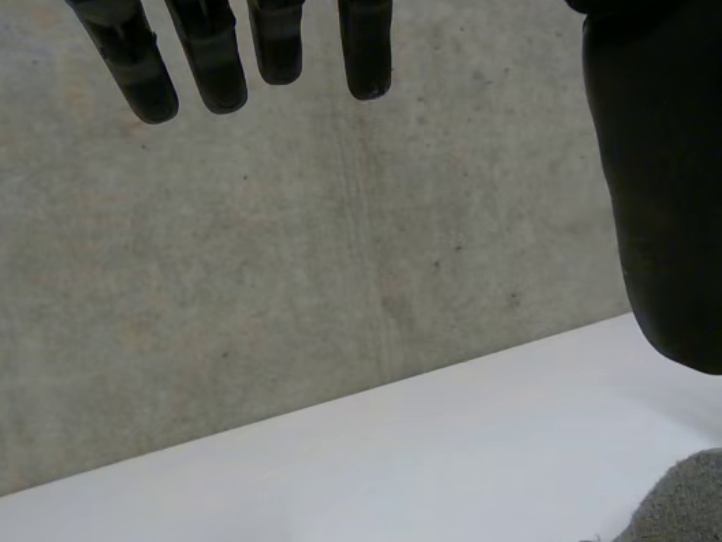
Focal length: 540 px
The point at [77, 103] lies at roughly 61.8 centimeters from the camera.
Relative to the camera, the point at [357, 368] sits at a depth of 75.3 centimeters.
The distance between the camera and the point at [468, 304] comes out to 78.2 centimeters.
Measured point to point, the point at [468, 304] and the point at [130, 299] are 45.3 centimeters apart.
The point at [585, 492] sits 45.3 centimeters from the camera.
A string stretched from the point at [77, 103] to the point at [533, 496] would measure 63.3 centimeters.
